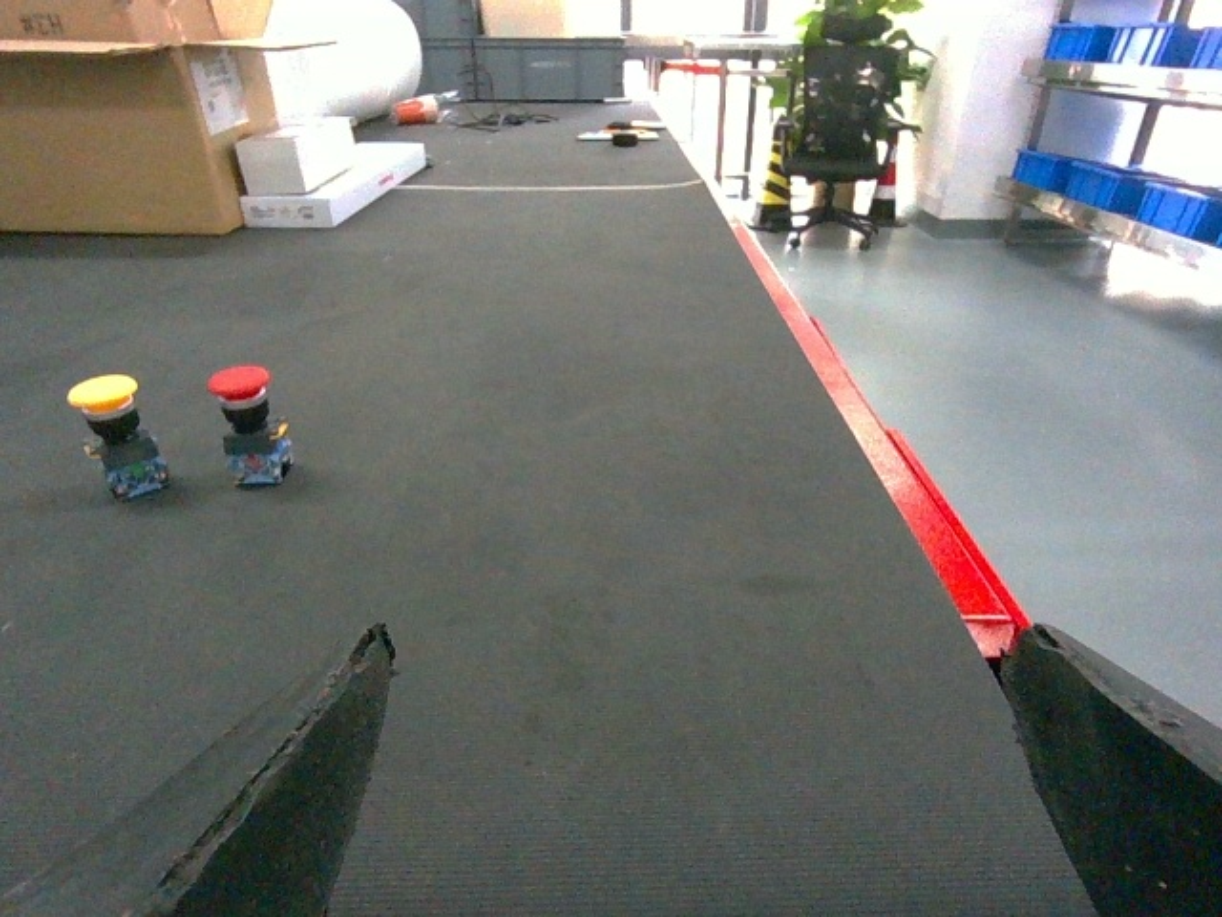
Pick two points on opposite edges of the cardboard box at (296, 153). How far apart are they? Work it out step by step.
Real span ≈ 9.9 cm
Opposite edges: (290, 127), (306, 192)
Span in pixels = √((306 − 290)² + (192 − 127)²) = 67 px
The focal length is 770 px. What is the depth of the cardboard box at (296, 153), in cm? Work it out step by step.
Depth = focal length × real span ÷ span in pixels = 770 × 9.9 ÷ 67 = 113.8 cm
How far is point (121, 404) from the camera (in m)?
0.491
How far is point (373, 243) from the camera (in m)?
1.102
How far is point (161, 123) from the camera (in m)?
1.048
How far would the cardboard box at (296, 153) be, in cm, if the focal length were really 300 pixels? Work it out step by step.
Depth = focal length × real span ÷ span in pixels = 300 × 9.9 ÷ 67 = 44.3 cm
